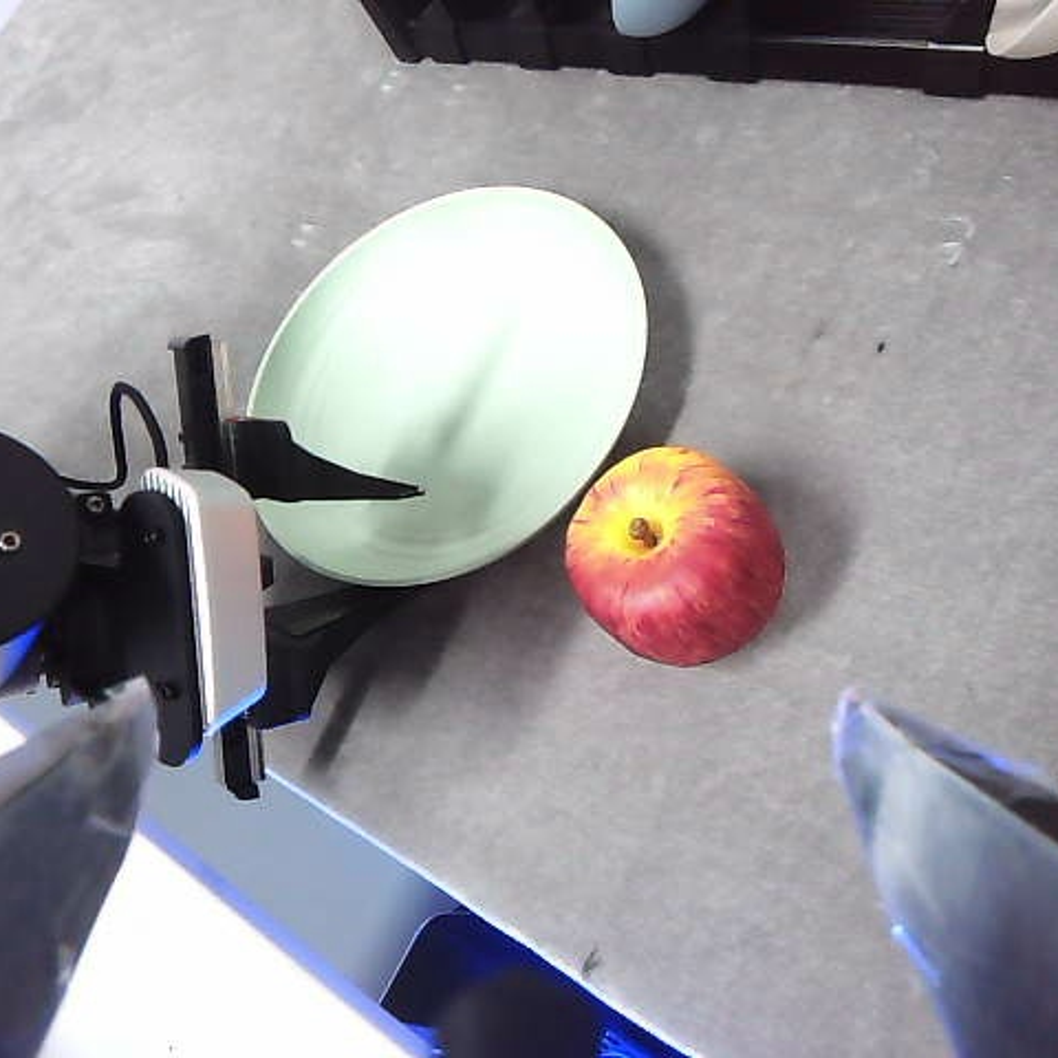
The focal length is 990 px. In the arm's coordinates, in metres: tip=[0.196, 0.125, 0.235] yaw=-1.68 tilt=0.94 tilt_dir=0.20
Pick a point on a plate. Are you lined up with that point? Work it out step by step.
Plate: at (468, 375)
Where the gripper would land if lowered vertically: (766, 930)
Gap right in the image ~ -0.106 m
Gap up in the image ~ 0.245 m
Image right, in the arm's axes = (cos(yaw), sin(yaw)) = (cos(-1.68), sin(-1.68)) = (-0.109, -0.994)
Image up, in the arm's axes = (-sin(yaw), cos(yaw)) = (0.994, -0.109)
Move = gap right * image right + gap up * image up = -0.106 * (-0.109, -0.994) + 0.245 * (0.994, -0.109) = (0.255, 0.079) m
Goal = tip + move = (0.196, 0.125) + (0.255, 0.079) = (0.451, 0.204) m
Length of the move = sqrt(0.255**2 + 0.079**2) = 0.267 m
Lined up (within 0.02 m)? 0.267 >= 0.02, so no
